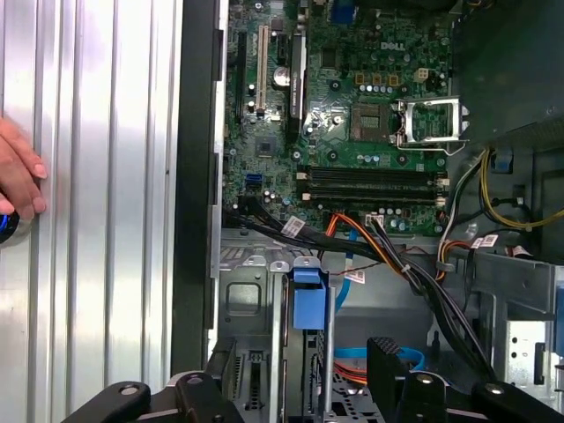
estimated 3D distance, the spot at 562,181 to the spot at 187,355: 39.3 cm.
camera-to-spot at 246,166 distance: 36.5 cm.
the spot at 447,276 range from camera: 35.3 cm.
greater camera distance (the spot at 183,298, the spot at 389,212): The spot at 389,212.
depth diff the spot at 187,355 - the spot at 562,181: -14.6 cm.
